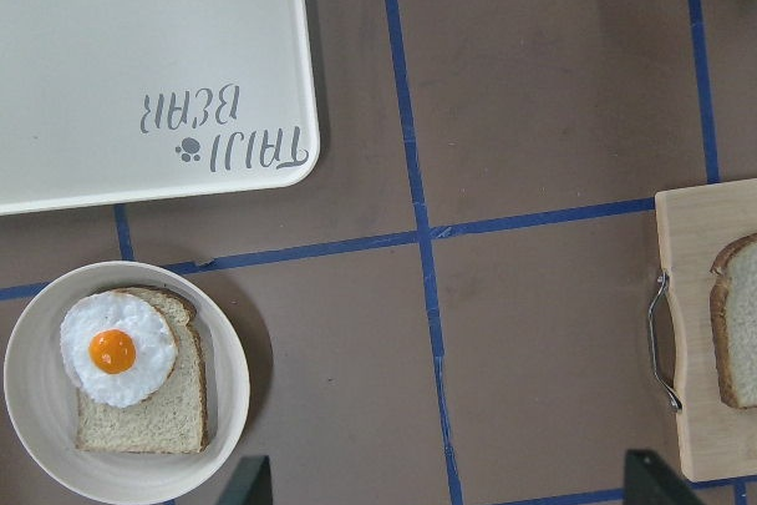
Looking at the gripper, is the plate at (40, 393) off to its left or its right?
left
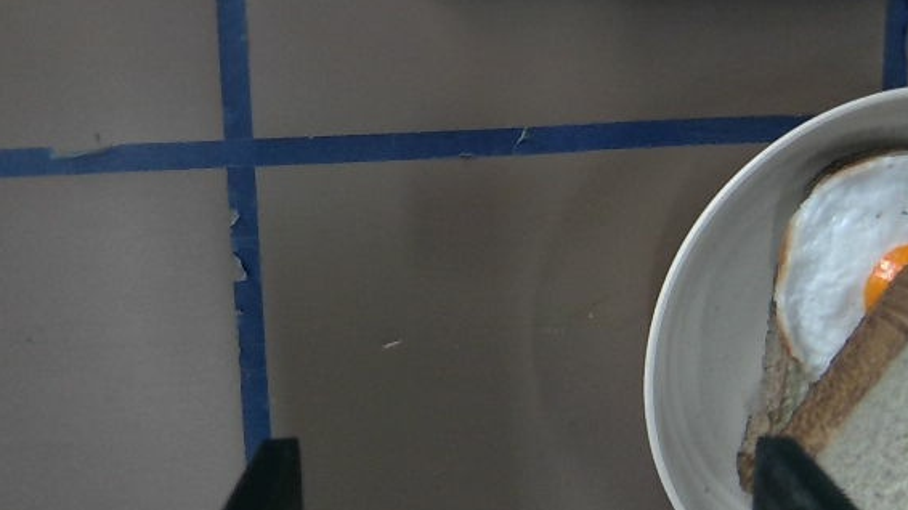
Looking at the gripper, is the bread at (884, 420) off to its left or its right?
right
